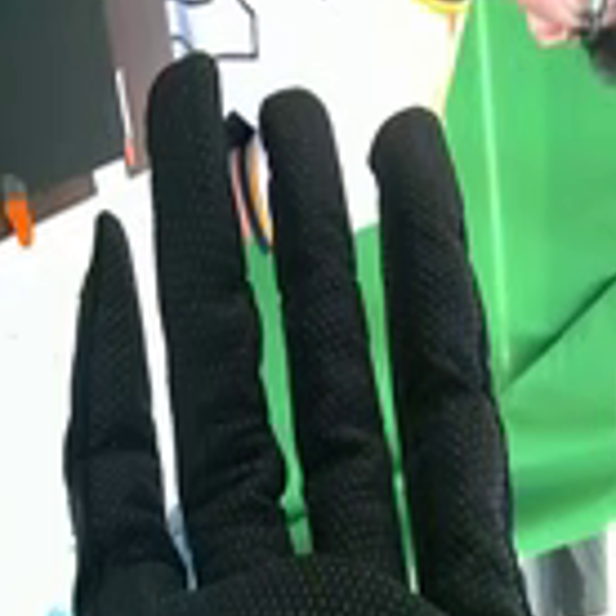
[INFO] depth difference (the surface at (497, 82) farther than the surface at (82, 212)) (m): 1.14
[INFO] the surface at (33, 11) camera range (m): 0.25
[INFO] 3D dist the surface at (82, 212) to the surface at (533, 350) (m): 1.49
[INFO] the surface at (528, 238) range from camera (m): 1.47
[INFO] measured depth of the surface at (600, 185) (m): 1.43
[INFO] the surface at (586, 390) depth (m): 1.52
